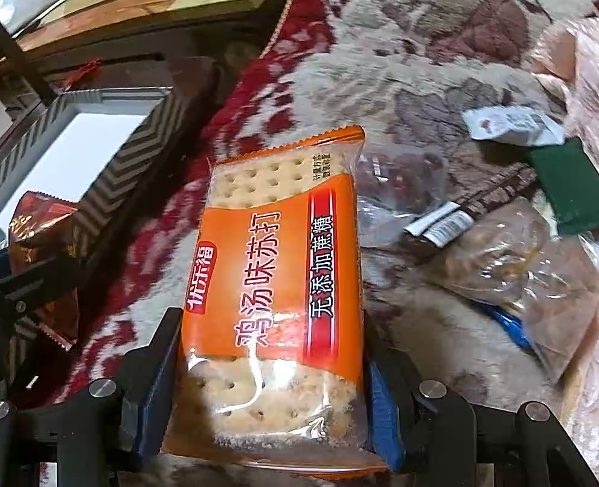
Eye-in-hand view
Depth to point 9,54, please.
about 40.4 centimetres

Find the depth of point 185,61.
about 38.8 centimetres

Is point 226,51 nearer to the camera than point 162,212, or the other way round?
point 162,212

